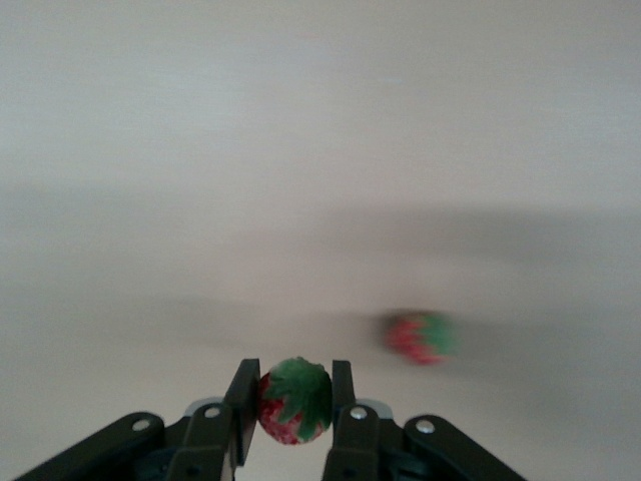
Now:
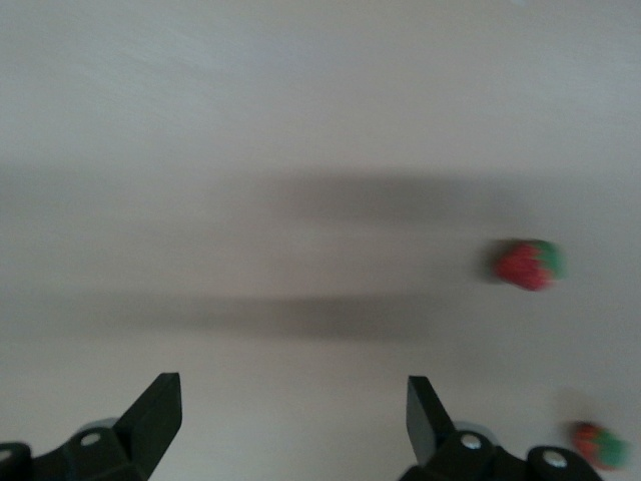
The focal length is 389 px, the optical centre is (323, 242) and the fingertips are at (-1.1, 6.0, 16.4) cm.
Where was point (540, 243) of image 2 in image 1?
[431, 315]
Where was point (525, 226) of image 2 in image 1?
[423, 297]
